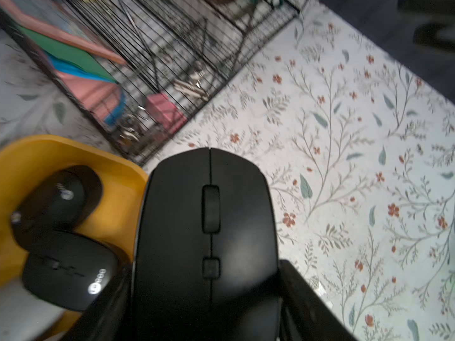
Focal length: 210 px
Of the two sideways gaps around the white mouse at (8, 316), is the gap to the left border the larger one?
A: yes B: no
B
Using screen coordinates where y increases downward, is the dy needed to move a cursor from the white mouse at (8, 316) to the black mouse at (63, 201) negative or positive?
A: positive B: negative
B
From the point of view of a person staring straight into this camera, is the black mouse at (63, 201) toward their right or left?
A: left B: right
B
